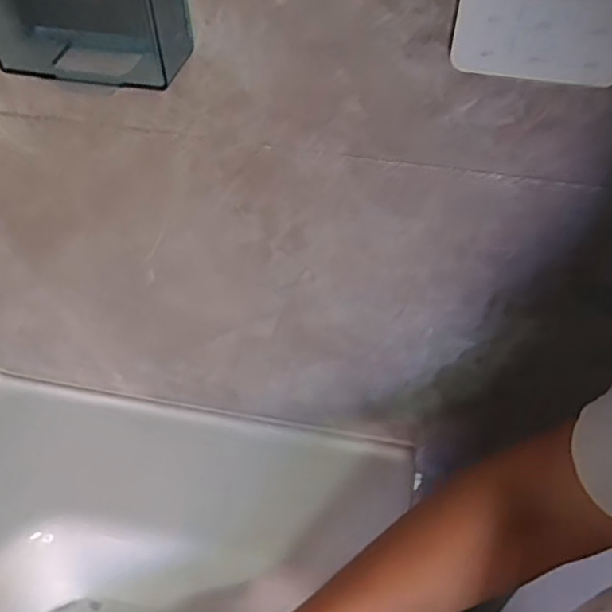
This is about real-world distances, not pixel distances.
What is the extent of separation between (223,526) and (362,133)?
398 mm

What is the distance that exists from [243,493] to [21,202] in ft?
1.085

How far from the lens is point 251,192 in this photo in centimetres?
42.7

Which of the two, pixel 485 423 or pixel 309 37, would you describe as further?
pixel 485 423

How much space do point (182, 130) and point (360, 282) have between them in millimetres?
165

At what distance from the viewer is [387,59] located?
33.4 centimetres

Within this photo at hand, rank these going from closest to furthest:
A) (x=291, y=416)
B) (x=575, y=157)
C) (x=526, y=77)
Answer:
1. (x=526, y=77)
2. (x=575, y=157)
3. (x=291, y=416)

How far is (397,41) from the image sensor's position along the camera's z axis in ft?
1.066

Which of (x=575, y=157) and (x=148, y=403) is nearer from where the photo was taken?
(x=575, y=157)

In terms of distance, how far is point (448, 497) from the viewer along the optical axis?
40.8cm

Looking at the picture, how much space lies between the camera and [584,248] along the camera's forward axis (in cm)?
39.7

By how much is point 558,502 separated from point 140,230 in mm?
345

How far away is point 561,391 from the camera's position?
498 millimetres

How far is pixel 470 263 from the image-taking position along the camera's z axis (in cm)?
43.1

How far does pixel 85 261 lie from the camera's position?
0.520 m

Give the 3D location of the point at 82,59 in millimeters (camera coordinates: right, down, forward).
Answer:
(-131, -144, 373)

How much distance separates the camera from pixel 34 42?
36.8 cm

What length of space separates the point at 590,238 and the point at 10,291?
0.480 metres

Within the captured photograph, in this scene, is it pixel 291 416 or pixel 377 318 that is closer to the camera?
pixel 377 318

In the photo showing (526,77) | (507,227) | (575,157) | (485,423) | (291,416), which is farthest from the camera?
(291,416)

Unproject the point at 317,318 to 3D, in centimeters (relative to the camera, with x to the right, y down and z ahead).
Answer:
(0.9, 1.1, 51.0)

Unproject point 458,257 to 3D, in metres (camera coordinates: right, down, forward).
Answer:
(0.105, -0.033, 0.429)

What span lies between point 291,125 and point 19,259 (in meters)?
0.287
